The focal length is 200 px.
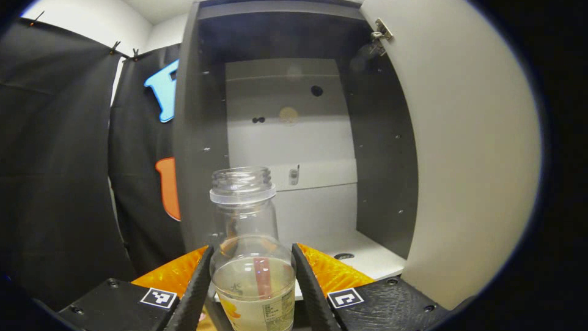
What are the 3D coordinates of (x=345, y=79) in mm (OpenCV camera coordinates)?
(159, -280, 501)

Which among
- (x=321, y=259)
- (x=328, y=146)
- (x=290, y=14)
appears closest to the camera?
(x=321, y=259)

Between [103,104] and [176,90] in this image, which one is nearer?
[176,90]

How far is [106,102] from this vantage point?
48.6 centimetres

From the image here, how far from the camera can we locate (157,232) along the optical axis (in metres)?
0.59

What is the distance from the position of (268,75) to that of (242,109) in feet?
0.47

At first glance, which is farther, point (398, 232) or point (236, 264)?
point (398, 232)

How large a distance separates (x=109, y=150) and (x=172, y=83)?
44.3cm

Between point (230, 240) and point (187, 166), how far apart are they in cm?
14.6

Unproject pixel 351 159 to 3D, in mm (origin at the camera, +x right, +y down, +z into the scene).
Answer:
(162, -18, 522)

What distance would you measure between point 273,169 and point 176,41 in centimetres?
96.1

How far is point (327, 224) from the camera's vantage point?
512mm

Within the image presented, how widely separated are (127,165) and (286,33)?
0.79 meters

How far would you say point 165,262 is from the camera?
1.946 feet

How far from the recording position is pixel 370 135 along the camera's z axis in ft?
1.43

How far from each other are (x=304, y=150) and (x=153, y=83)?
75.7 centimetres

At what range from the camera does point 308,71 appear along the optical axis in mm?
521

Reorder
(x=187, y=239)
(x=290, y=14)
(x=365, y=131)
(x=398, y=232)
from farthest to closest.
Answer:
(x=365, y=131), (x=398, y=232), (x=290, y=14), (x=187, y=239)

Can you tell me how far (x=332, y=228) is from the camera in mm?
515

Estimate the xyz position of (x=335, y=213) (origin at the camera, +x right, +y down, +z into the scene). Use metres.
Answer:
(0.118, 0.151, 0.515)

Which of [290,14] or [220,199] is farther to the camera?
[290,14]

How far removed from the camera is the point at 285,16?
257 millimetres

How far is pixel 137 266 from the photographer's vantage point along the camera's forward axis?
0.56 meters
